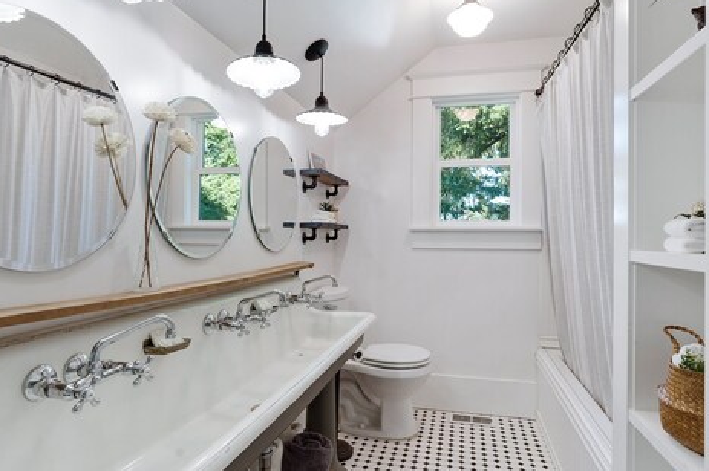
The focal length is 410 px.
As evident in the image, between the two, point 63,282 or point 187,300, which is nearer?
point 63,282

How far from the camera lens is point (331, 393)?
6.87ft

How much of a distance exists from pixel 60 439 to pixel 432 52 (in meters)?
3.00

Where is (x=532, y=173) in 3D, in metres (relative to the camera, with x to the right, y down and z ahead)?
(1.22, -0.43, 2.83)

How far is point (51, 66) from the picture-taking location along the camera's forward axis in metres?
1.00

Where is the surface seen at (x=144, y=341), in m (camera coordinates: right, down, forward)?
(-0.61, 0.31, 1.18)

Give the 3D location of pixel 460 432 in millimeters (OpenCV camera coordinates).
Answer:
(672, 1254, 2615)

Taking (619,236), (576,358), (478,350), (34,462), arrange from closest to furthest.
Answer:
(34,462) < (619,236) < (576,358) < (478,350)

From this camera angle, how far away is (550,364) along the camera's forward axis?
2.48 meters

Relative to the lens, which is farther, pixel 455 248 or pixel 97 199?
pixel 455 248

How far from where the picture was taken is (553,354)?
2650 mm

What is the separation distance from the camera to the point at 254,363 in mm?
1717

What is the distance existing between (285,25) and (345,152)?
1376mm

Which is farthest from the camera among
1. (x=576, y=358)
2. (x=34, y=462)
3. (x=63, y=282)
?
(x=576, y=358)

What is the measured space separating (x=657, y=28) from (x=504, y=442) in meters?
2.25

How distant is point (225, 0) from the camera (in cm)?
154

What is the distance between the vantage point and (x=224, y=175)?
5.68 feet

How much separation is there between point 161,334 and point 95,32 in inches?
34.2

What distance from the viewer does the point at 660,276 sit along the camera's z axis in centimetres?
118

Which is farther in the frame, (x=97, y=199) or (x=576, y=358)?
(x=576, y=358)

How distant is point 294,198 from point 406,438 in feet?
5.31

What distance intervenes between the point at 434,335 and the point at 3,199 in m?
2.61

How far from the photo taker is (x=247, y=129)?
194 centimetres
